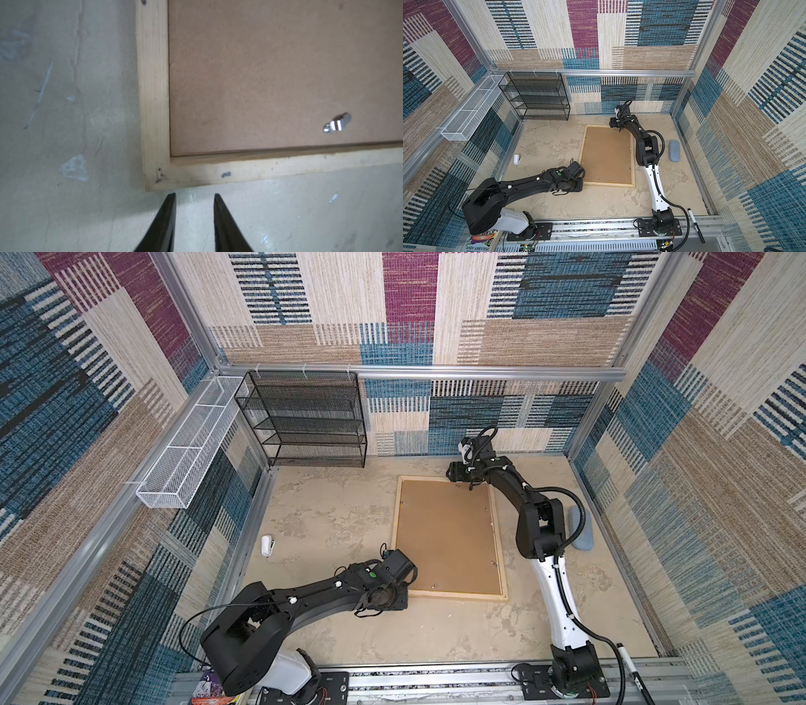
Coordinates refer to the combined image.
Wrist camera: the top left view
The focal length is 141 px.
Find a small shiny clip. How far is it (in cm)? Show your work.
Position in the image: (337, 126)
Edges: (326, 132), (350, 114)
Size in the image = √((350 - 326)² + (132 - 114)²) = 30 px
Actual size ≈ 2.7 cm
Distance from the camera = focal length × actual size / size in the image = 141 × 2.7 / 30 = 12.7 cm
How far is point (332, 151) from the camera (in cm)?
11.3
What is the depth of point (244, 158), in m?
0.098
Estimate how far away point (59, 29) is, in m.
0.076
